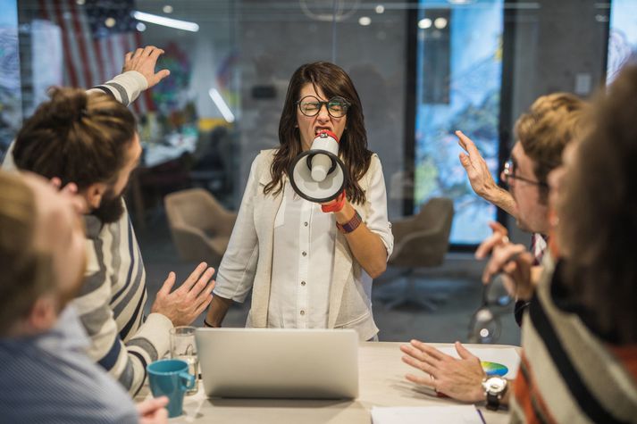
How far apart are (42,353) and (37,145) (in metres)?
0.59

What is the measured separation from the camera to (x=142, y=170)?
4.88 metres

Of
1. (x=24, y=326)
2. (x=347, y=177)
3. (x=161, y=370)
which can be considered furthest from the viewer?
(x=347, y=177)

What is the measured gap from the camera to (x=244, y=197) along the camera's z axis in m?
2.46

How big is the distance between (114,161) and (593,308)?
1.04m

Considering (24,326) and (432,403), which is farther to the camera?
(432,403)

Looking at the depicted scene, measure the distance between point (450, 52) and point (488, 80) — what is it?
33 centimetres

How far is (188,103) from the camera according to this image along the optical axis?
15.6 ft

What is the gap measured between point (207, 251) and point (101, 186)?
326cm

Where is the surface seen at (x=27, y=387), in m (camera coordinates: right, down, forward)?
(-0.46, 0.28, 1.05)

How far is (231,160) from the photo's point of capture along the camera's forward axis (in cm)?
483

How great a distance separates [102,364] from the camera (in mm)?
1470

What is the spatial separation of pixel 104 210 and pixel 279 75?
10.6 feet

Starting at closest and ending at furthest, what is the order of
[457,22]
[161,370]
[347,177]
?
[161,370], [347,177], [457,22]

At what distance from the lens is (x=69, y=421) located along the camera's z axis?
1.07 metres

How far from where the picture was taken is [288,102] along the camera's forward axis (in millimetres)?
2434

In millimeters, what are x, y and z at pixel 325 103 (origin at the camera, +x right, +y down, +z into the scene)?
(25, -380, 2336)

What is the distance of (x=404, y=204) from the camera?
4793 millimetres

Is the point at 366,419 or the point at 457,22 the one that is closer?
the point at 366,419

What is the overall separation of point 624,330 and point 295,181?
3.89 feet

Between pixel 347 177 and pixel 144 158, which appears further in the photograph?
pixel 144 158

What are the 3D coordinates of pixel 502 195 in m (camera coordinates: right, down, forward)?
(0.67, -0.06, 2.45)

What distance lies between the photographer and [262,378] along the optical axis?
1687 mm
